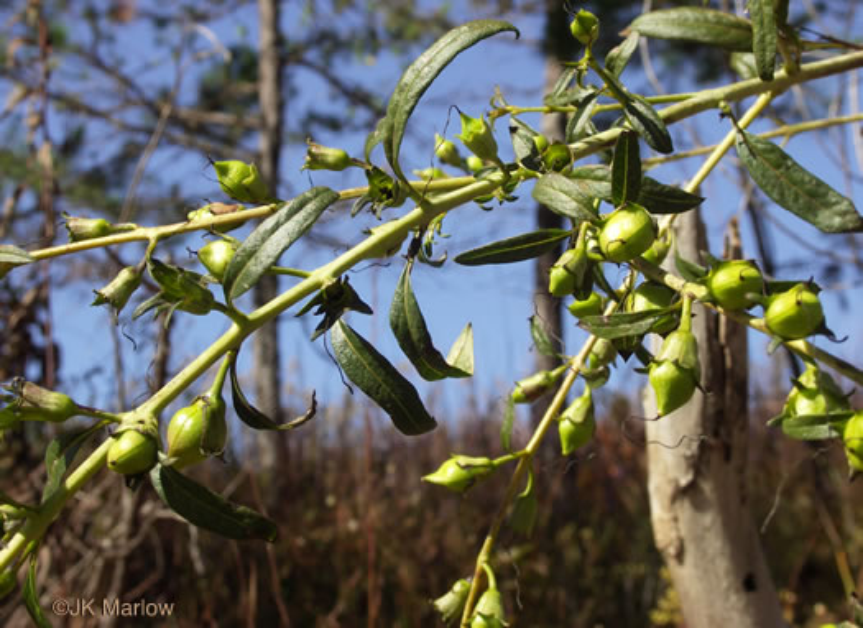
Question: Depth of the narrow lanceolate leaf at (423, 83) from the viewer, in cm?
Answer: 19.1

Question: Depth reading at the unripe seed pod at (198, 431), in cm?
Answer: 17.6

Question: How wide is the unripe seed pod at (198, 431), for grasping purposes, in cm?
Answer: 0.9

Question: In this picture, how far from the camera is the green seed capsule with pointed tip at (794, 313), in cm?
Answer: 17.0

